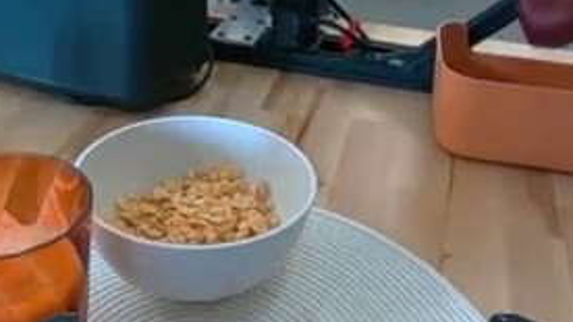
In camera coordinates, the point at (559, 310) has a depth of 18 inches.
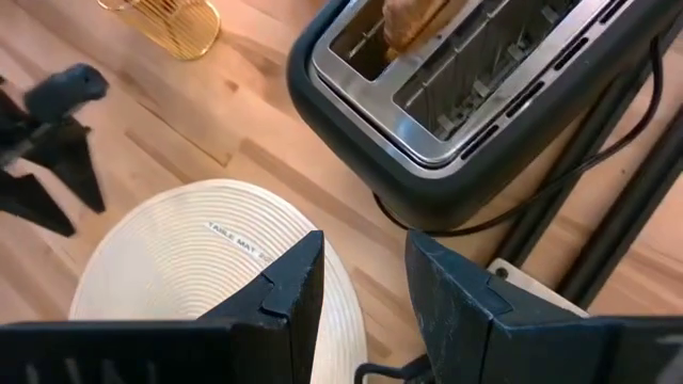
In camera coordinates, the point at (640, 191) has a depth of 11 inches.
